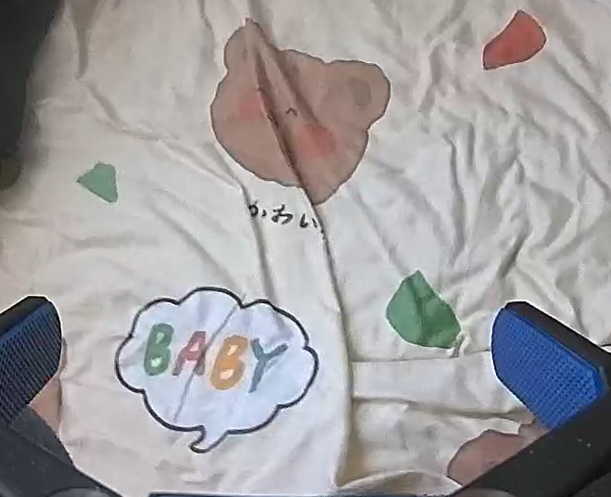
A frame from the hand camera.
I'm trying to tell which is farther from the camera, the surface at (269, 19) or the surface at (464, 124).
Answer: The surface at (269, 19).
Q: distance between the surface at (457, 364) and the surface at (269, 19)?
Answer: Roughly 0.428 metres.
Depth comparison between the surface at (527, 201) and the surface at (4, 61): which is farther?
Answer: The surface at (4, 61).
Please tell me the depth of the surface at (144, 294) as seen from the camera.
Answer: Roughly 0.624 metres.
